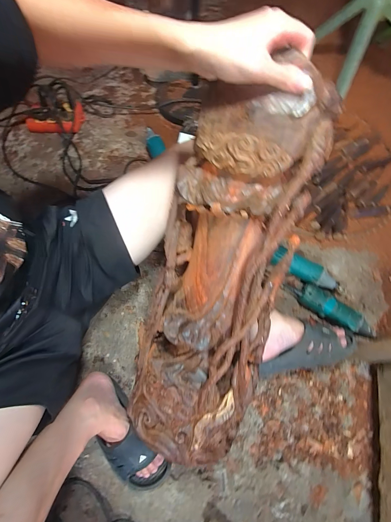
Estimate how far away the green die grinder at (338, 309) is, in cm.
64.3
